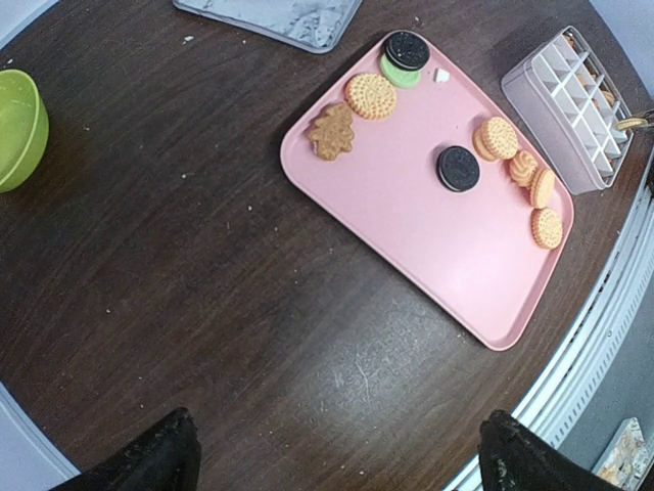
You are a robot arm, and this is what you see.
1. is the gripper right of the black cookie near 457,166?
A) Yes
B) No
B
2. Tell me which way the tray near 464,246 should move sideways to be centred in the frame.
A) left
B) right
A
3. Should the gripper move up or down in the image if it needs to get closer to the black cookie near 457,166?
A) down
B) up
B
